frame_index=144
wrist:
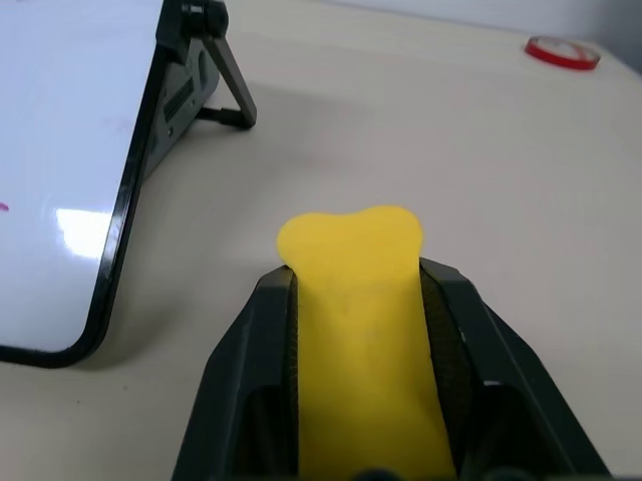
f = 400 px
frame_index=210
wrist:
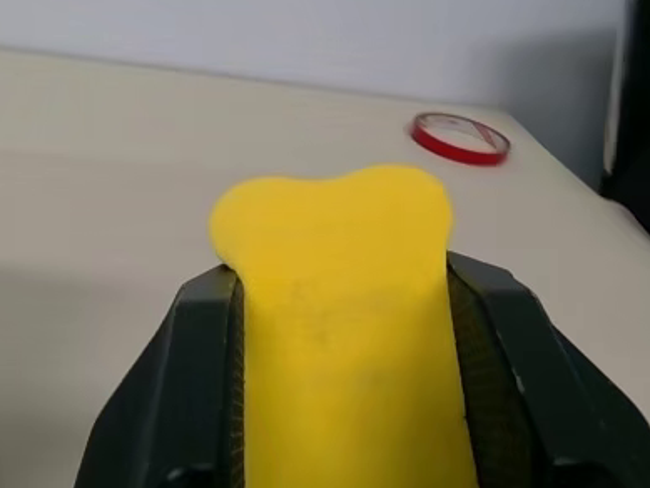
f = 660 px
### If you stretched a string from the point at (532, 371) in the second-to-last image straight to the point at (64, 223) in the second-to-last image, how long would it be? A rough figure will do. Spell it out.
five inches

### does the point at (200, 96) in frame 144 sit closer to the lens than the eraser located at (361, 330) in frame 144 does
no

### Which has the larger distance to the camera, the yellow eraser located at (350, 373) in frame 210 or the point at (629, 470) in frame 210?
the yellow eraser located at (350, 373) in frame 210

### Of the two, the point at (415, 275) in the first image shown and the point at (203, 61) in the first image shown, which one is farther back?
the point at (203, 61) in the first image shown

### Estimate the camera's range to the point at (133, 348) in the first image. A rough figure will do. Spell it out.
six inches

